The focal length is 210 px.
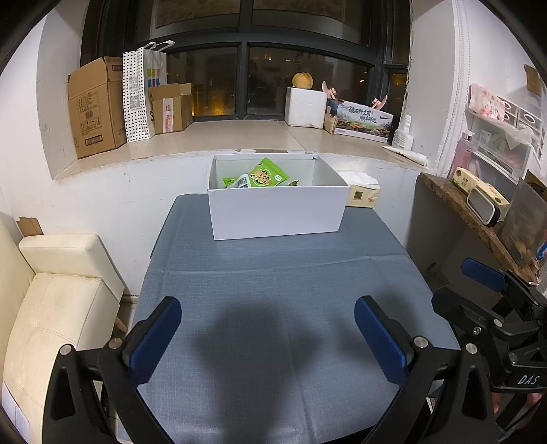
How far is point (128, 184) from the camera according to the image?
522mm

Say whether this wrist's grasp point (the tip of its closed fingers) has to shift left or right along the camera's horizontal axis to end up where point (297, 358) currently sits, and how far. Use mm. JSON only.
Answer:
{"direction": "right", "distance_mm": 38}

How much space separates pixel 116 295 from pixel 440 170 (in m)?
1.462

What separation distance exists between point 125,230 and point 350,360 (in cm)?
75.9

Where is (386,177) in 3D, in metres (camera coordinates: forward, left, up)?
(0.621, -0.398, 0.202)

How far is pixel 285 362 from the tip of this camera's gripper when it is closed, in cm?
18.5

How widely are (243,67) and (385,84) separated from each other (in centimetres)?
75.0

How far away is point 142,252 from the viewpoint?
2.285ft

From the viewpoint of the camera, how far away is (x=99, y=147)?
56.5 centimetres

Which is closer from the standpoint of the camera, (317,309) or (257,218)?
(317,309)

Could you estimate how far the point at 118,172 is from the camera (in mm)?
491

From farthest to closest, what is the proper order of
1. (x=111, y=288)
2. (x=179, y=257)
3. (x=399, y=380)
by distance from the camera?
1. (x=111, y=288)
2. (x=179, y=257)
3. (x=399, y=380)

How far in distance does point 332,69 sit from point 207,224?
3.339 feet

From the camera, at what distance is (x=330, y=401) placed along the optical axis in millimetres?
204

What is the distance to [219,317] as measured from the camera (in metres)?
0.300

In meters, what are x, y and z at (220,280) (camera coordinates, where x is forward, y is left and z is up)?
(0.355, 0.087, -0.077)

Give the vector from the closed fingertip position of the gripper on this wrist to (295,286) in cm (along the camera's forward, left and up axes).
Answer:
(22.6, -4.5, -5.2)

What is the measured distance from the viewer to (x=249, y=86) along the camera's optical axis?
2.761ft

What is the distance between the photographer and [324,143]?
2.111 feet

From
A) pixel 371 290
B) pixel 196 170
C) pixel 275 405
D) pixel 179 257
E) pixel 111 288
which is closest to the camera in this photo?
pixel 275 405

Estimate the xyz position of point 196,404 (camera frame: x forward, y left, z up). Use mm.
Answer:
(191, 93, -214)

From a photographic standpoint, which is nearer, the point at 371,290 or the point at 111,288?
the point at 371,290

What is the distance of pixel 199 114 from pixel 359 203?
34.42 inches

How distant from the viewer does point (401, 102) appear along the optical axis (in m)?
0.729

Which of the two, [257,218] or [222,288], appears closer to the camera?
[222,288]

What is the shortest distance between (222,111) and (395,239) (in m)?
0.958

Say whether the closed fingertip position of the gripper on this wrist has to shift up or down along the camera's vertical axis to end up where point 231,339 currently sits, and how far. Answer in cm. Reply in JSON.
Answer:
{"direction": "down", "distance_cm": 11.4}
